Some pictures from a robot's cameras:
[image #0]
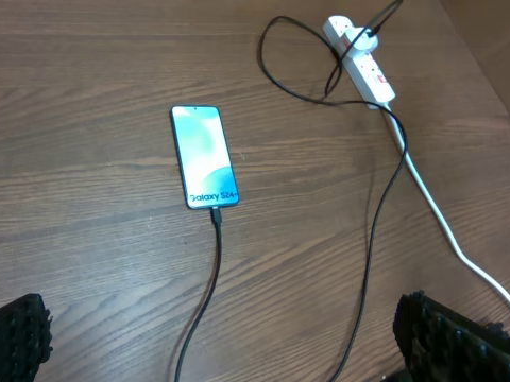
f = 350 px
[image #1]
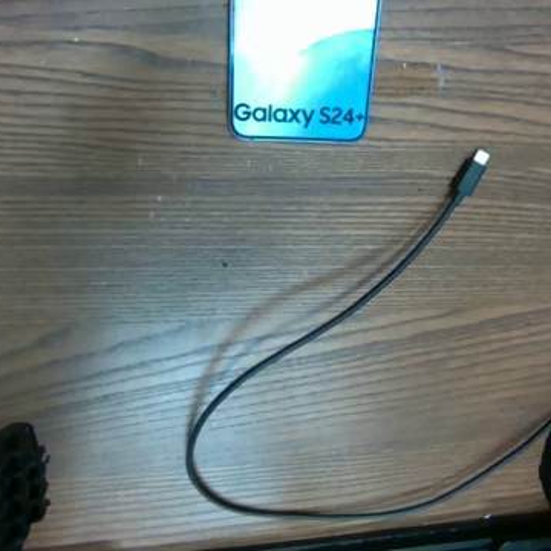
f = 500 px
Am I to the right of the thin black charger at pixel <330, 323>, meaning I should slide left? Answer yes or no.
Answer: No
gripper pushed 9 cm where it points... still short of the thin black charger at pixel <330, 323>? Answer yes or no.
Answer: Yes
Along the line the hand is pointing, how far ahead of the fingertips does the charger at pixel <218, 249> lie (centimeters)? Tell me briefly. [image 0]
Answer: About 30.0 cm, forward only.
